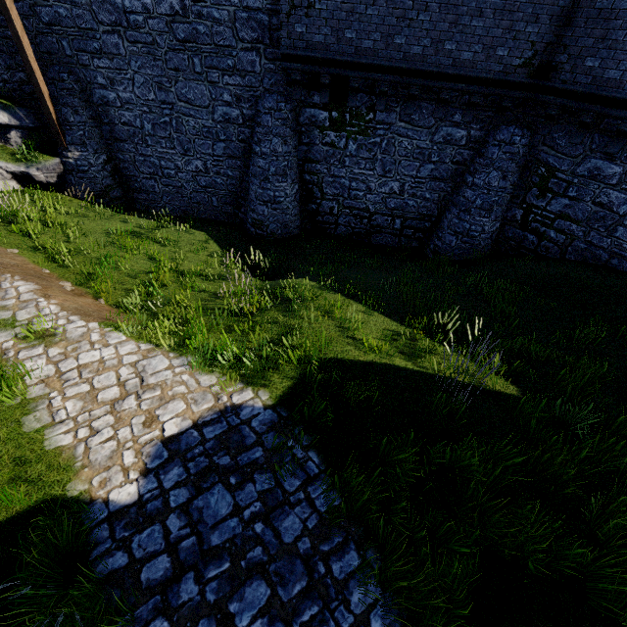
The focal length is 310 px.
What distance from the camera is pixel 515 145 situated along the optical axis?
34.2 feet

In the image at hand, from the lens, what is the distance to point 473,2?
8742mm

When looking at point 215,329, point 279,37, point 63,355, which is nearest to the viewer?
point 63,355

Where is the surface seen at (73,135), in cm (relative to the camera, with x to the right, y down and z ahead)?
(-967, -718, 1266)

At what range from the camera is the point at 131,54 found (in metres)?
11.3

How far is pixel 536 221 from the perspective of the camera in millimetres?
11312

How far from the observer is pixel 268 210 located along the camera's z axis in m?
12.7

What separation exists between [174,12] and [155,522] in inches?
566

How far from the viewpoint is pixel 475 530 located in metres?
4.09

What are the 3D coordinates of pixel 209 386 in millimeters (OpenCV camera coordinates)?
(-1841, 1288, 5531)

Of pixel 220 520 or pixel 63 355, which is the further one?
pixel 63 355

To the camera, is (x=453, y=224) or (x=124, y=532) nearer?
(x=124, y=532)

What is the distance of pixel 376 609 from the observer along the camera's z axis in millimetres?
3455

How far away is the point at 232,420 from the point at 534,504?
4.45 meters

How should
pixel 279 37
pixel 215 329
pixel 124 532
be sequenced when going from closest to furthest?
pixel 124 532 < pixel 215 329 < pixel 279 37

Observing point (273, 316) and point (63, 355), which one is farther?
point (273, 316)

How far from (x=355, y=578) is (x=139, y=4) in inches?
637

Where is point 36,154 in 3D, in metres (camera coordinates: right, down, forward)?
(-11.22, -6.45, 12.71)

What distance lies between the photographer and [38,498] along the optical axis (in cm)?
395

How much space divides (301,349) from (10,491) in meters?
4.41

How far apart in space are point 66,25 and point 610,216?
19355 millimetres

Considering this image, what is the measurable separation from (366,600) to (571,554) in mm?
2609

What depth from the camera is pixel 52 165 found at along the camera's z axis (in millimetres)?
12914
